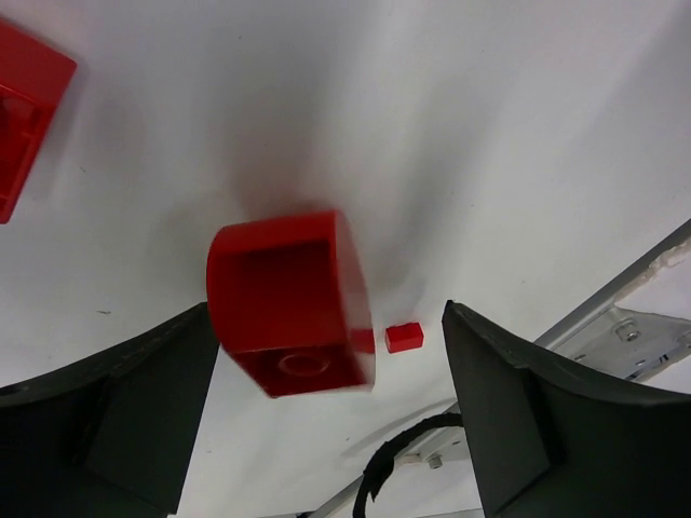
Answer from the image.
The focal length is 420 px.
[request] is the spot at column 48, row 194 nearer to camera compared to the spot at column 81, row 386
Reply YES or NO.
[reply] NO
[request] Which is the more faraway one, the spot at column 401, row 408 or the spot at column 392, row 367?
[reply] The spot at column 401, row 408
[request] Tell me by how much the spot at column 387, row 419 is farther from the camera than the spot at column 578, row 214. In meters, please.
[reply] 0.117 meters
